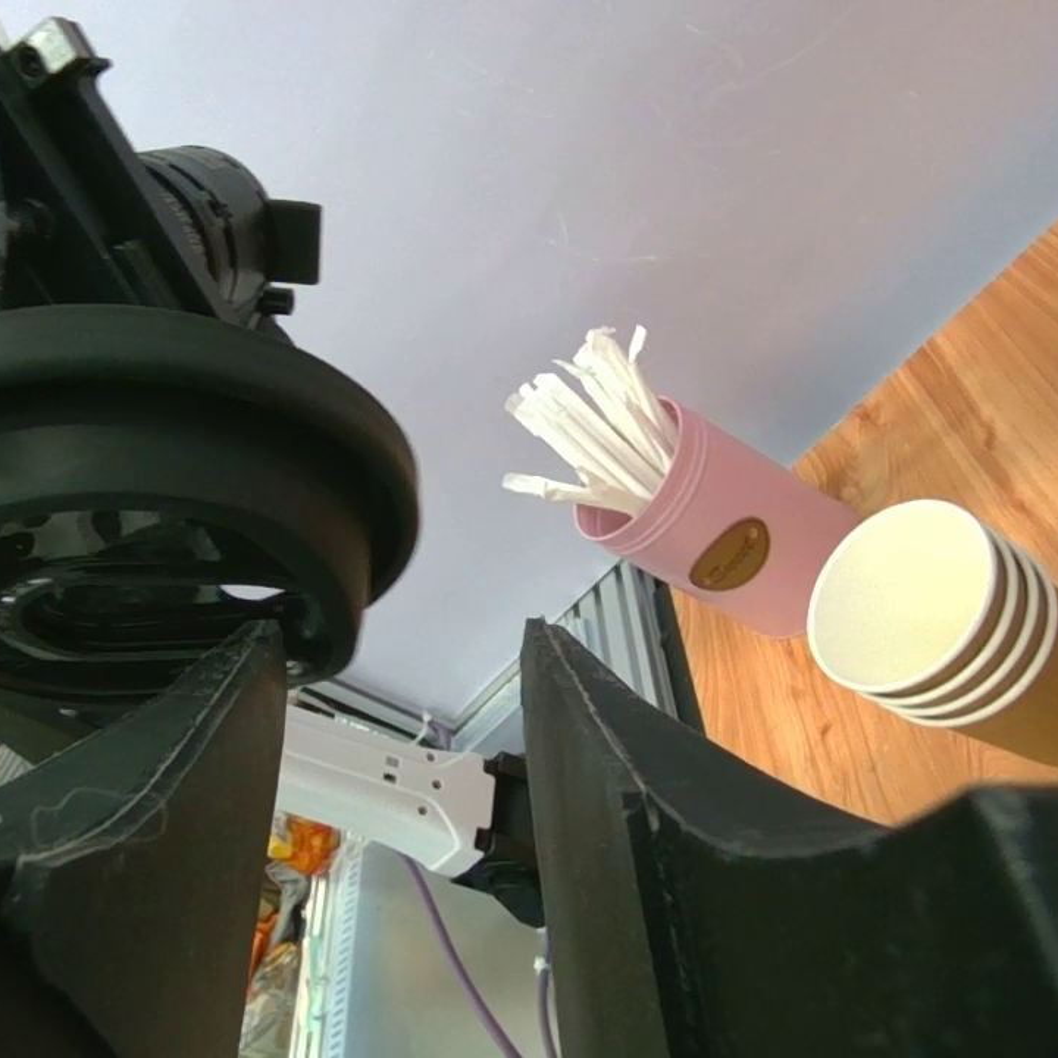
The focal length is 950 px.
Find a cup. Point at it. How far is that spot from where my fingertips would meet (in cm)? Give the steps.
Where the fingertips would meet: at (400, 634), depth ≈ 14.9 cm
Cup: at (739, 531), depth ≈ 57.9 cm
Forward = object depth - fingertip depth = 57.9 - 14.9 = 43.0 cm
Right of the fingertips ≈ 20.6 cm
Down from the fingertips ≈ -1.4 cm
Distance = √(forward² + right² + down²) = √(43.0² + 20.6² + (-1.4)²) = 47.7 cm
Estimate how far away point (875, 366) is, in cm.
73.0
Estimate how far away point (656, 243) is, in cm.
68.1
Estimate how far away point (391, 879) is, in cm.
97.9
